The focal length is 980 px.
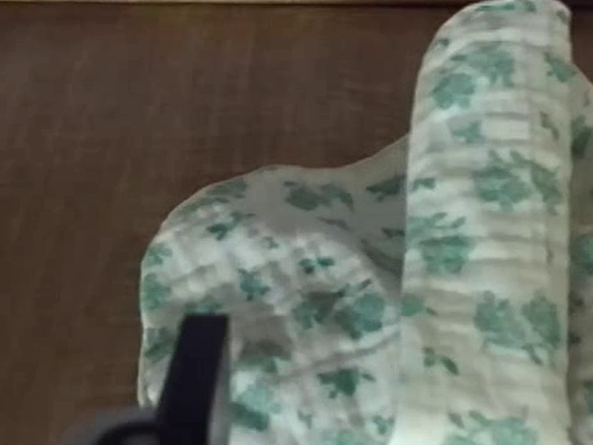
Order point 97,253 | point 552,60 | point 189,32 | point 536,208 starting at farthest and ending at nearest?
point 189,32, point 97,253, point 552,60, point 536,208

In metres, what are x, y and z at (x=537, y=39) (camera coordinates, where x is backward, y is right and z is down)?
(-0.285, 0.070, -0.053)

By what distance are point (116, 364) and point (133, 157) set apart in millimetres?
93

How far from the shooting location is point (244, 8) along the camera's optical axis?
1.384ft

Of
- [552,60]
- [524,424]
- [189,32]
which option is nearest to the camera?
[524,424]

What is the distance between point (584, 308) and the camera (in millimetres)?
279

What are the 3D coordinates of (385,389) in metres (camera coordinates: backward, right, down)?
(-0.255, 0.024, 0.044)

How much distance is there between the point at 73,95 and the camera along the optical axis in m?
0.381

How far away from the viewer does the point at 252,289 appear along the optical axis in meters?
0.284

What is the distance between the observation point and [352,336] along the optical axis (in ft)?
0.869

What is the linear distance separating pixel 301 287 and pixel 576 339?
3.11 inches

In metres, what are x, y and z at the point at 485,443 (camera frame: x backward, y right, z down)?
(-0.234, 0.046, 0.053)

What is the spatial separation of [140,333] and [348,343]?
2.61 inches

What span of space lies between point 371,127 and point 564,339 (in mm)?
131

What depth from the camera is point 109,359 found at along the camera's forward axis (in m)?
0.285

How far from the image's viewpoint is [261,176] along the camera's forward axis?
1.050ft

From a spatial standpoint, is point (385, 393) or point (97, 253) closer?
point (385, 393)

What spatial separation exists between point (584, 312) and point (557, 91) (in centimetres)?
6.4

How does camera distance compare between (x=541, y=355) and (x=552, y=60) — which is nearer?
(x=541, y=355)

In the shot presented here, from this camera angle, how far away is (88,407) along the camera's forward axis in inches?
10.76

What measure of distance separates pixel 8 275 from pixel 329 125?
0.126 metres

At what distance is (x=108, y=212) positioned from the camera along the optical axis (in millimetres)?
331

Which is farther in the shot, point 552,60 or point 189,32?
point 189,32
